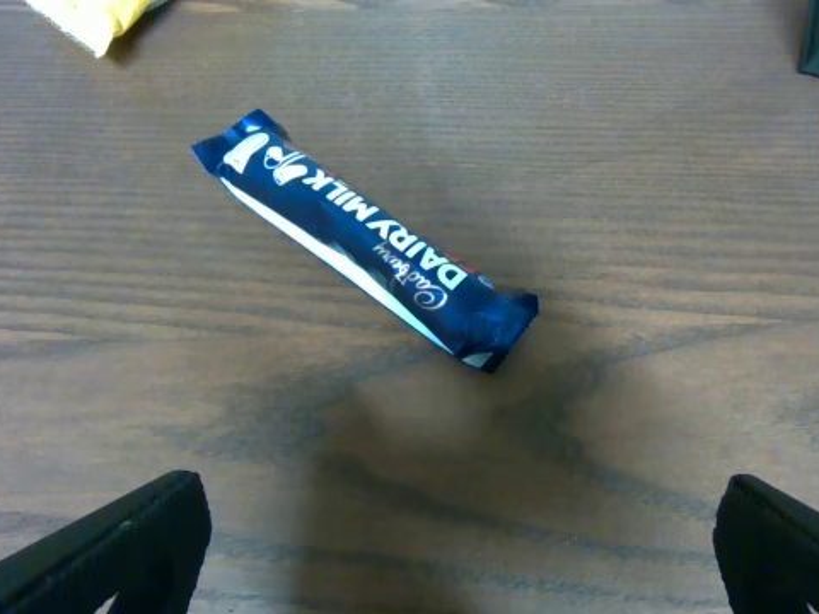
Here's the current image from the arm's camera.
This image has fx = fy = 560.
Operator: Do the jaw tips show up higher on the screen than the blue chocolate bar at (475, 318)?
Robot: no
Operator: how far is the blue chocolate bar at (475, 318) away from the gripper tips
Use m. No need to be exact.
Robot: 0.10 m
